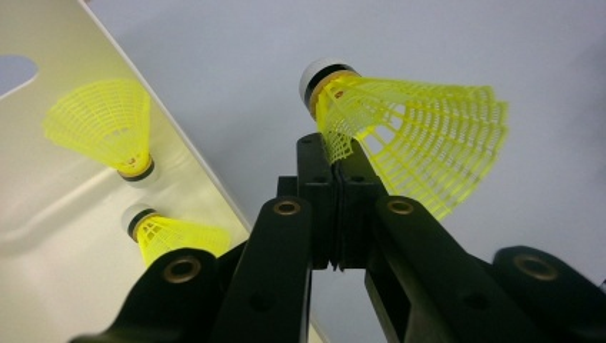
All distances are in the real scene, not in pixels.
point-to-point distance pixel (17, 227)–pixel (520, 256) ... 0.331m.
camera range to pixel (17, 227) ... 0.247m.
distance between pixel (422, 13) and pixel (378, 299) ... 0.330m.
